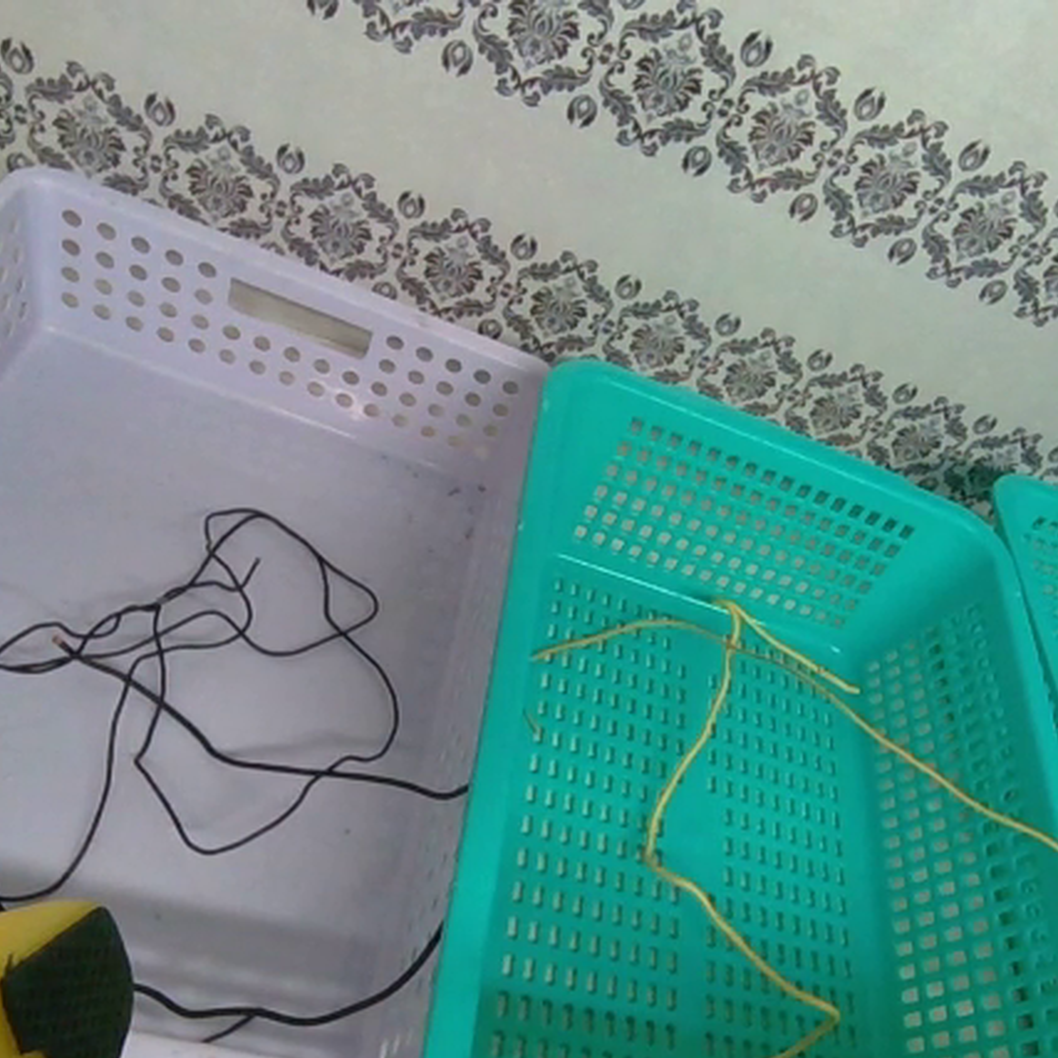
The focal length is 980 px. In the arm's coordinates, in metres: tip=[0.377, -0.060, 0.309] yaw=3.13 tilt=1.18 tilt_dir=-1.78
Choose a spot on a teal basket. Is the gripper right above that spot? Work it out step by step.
Teal basket: at (593, 989)
Where the gripper would land: below the image
Gap right in the image ≈ 0.129 m
Gap up in the image ≈ 0.097 m
Image right, in the arm's axes = (cos(yaw), sin(yaw)) = (cos(3.13), sin(3.13)) = (-1.000, 0.012)
Image up, in the arm's axes = (-sin(yaw), cos(yaw)) = (-0.012, -1.000)
Move = gap right × image right + gap up × image up = 0.129 × (-1.000, 0.012) + 0.097 × (-0.012, -1.000) = (-0.130, -0.095) m
Target = tip + move = (0.377, -0.060) + (-0.130, -0.095) = (0.247, -0.155) m
Distance to move = √((-0.130)² + (-0.095)²) = 0.161 m
Lined up (within 0.02 m)? 0.161 ≥ 0.02, so no
